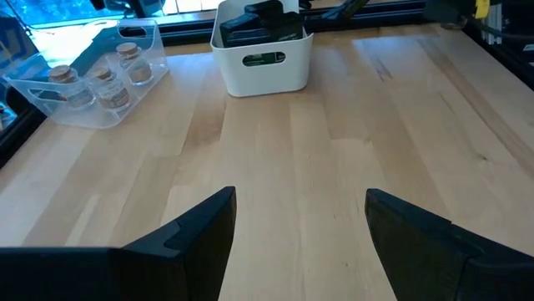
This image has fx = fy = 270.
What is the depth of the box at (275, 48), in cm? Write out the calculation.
True size: about 12.9 cm
Edges: (212, 48), (310, 48)
Size in the image = 310 - 212 = 98 px
Depth = focal length * true size / size in the image = 270 * 12.9 / 98 = 35.5 cm
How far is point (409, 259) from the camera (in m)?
0.08
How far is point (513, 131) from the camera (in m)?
0.31
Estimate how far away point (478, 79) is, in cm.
38.3
